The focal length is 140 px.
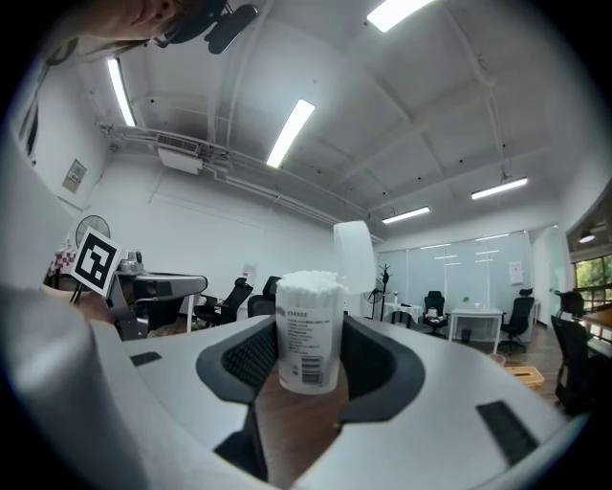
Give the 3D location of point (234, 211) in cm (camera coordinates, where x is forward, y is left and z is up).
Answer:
(282.2, 159.5, 71.4)

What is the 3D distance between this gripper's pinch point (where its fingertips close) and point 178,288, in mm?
165

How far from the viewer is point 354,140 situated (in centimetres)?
230.9

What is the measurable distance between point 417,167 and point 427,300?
3.054m

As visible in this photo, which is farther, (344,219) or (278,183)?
(344,219)

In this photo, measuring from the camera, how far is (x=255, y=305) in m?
0.866

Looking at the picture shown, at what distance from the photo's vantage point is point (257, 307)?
0.868 m

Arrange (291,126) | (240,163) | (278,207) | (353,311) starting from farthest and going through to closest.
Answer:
(353,311) → (278,207) → (240,163) → (291,126)

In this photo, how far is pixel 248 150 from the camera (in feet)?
8.771

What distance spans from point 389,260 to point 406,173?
256.3 centimetres

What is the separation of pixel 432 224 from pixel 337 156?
3.105 metres

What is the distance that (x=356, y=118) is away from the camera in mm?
1862

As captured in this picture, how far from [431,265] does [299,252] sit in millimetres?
3406

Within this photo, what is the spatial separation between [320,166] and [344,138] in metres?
0.911

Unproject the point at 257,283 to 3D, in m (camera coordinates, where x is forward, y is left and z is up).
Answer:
(2.839, 1.080, -0.792)

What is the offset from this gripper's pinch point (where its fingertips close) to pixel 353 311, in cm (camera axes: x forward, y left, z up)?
(389.0, -130.4, -191.7)

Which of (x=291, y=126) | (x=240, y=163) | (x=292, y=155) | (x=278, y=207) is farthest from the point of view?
(x=278, y=207)

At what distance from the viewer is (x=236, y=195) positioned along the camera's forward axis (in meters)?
2.877

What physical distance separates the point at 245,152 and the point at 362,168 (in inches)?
104.87

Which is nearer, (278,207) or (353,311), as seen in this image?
(278,207)

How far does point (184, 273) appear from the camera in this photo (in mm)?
2173

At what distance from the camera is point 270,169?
2.817 metres

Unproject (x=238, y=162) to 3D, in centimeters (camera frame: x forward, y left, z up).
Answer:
(236.8, 136.1, 159.2)

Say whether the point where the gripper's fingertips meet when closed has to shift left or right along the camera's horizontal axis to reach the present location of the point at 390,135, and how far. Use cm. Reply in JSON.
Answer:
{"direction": "right", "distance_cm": 145.0}

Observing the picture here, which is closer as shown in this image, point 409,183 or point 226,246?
point 226,246

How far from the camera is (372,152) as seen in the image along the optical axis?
2382 mm

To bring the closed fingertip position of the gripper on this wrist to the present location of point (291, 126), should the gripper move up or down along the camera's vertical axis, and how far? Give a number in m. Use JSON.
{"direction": "up", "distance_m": 1.420}
